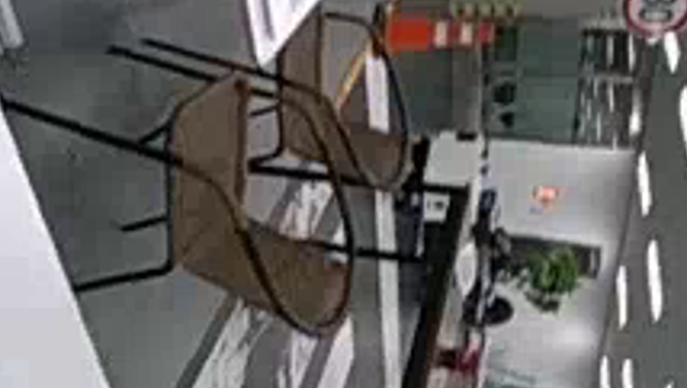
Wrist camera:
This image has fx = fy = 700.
### Which has more distance from the camera: the point at (531,264) or the point at (187,62)?
the point at (531,264)

### closest to cam between the point at (293,286) and the point at (685,303)?
the point at (293,286)

### Which has more distance from the camera: the point at (682,11) or the point at (162,177)?
the point at (682,11)

### Estimate depth: the point at (412,36). Report lengths in metres.
4.88 metres

### Determine the distance from the point at (682,11) to the point at (685,303). Report lengths in metres.
3.54 metres

